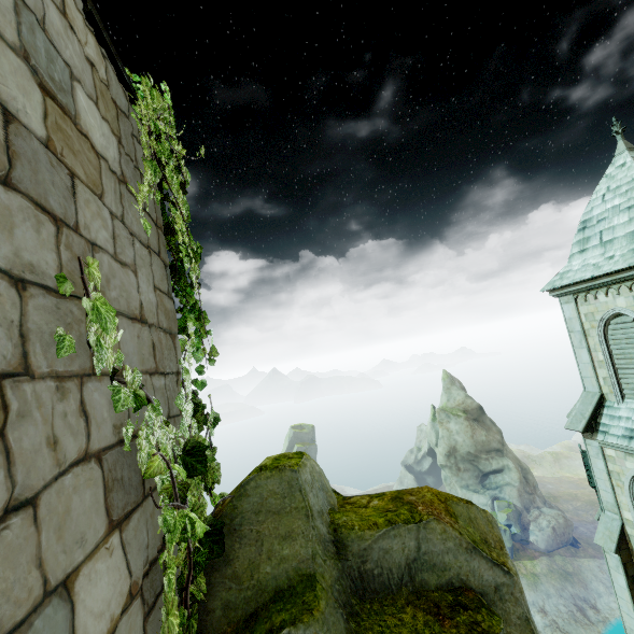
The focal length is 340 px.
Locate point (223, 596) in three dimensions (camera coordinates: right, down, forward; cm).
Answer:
(-59, 177, 219)

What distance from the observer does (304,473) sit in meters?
2.56

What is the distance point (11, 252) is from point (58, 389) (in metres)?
0.54

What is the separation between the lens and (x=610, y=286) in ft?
44.0

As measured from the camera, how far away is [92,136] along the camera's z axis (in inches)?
83.9

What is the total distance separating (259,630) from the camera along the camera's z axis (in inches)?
77.8

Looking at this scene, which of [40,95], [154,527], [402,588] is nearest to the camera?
[40,95]

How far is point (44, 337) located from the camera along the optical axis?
1.35m

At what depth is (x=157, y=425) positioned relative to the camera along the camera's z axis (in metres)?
2.18

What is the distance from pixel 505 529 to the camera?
174 feet

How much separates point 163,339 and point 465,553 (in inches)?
108

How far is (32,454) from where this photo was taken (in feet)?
3.88

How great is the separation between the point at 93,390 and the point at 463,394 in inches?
2953

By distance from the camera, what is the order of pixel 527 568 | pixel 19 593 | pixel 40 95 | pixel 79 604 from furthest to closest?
pixel 527 568 > pixel 40 95 > pixel 79 604 > pixel 19 593

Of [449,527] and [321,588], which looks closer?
[321,588]

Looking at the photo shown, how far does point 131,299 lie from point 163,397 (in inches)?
30.6

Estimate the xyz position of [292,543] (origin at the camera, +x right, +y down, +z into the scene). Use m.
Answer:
(-0.16, 1.49, 2.27)

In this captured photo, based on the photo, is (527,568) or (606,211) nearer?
(606,211)

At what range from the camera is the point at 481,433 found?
2550 inches

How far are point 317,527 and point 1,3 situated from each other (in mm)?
3166

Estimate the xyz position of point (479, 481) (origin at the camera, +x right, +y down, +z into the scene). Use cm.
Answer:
(3022, 3061, 6343)

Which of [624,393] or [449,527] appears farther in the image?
[624,393]

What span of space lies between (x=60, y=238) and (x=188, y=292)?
2076 millimetres
